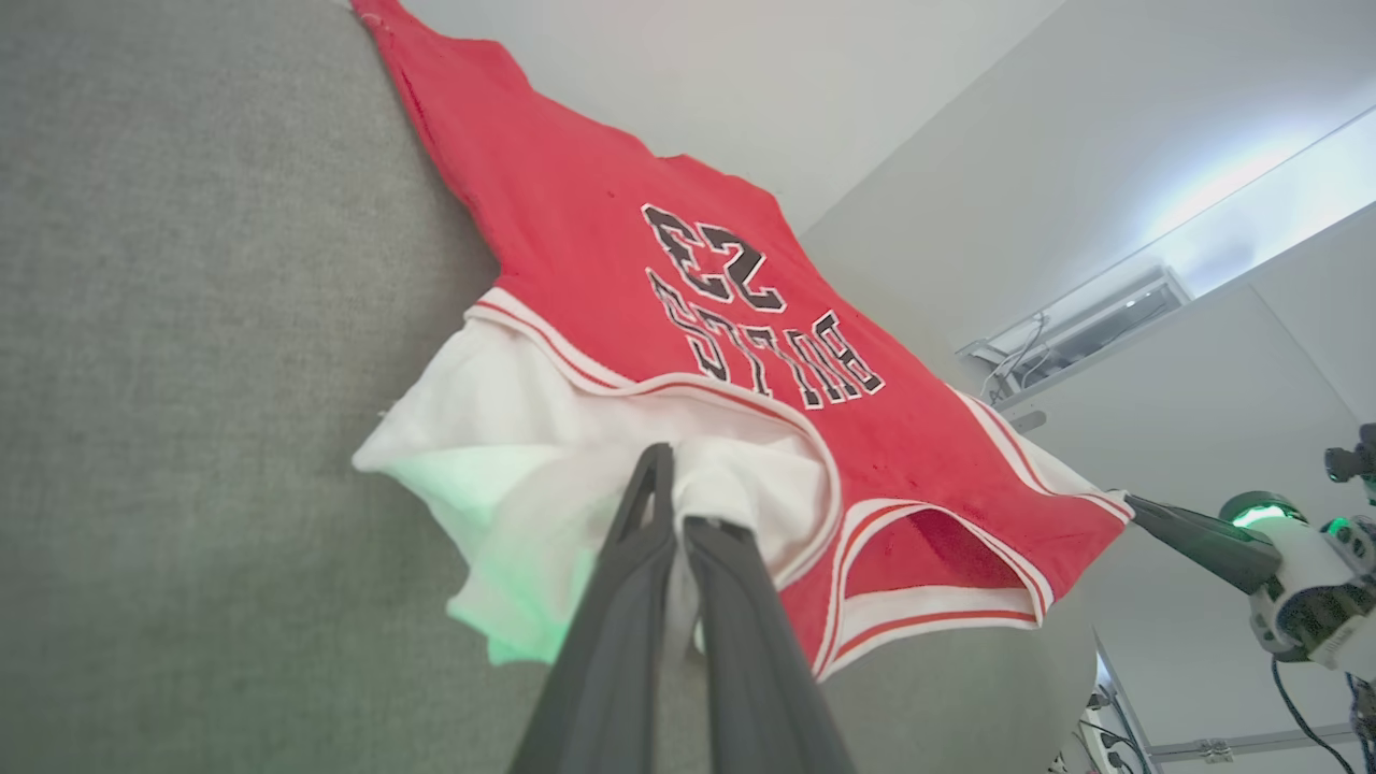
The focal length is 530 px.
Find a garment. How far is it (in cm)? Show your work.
Position in the image: (661, 291)
Endpoints: (402, 100), (1015, 626)
Apparent span = √((1015 - 402)² + (626 - 100)²) = 808 px
Actual span ≈ 38.5 cm
Depth = focal length · actual span / apparent span = 530 · 38.5 / 808 = 25.3 cm
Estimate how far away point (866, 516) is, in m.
0.244
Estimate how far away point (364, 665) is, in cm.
13.3
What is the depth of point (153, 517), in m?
0.122
